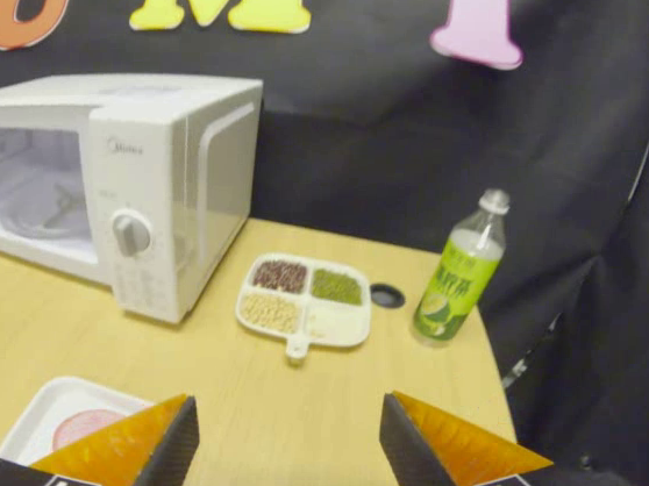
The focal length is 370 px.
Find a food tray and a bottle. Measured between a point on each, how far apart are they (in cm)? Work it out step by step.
Food tray: at (334, 324), depth ≈ 41.2 cm
Bottle: at (473, 245), depth ≈ 33.4 cm
Offset across the image ≈ 16.6 cm
Depth offset = 41.2 - 33.4 = 7.8 cm
Distance = √(offset across the image² + depth offset²) = √(16.6² + 7.8²) = 18.3 cm
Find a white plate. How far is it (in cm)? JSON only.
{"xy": [70, 394], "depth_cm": 28.9}
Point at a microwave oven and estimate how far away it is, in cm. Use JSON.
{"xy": [101, 185], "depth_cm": 28.6}
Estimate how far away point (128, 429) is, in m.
0.109
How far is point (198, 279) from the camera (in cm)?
41.5
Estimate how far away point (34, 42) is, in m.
0.542
